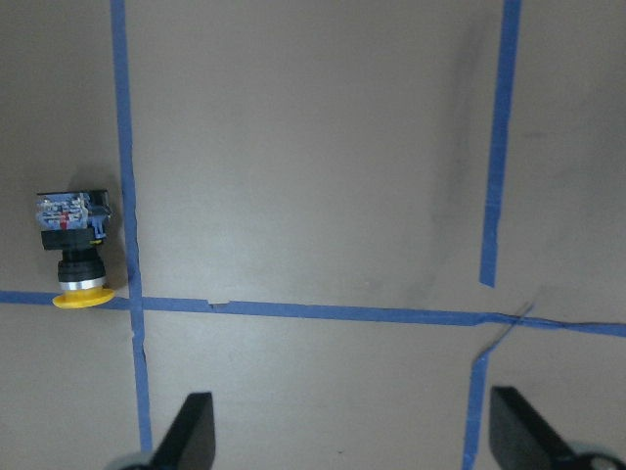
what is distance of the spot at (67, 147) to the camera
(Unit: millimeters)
318
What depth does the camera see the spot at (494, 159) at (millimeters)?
281
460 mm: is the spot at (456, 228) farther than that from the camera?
no
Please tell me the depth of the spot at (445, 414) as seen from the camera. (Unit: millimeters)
315
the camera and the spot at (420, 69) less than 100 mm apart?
no
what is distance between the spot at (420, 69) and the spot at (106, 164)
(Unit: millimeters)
219
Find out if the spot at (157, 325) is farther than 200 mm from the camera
yes
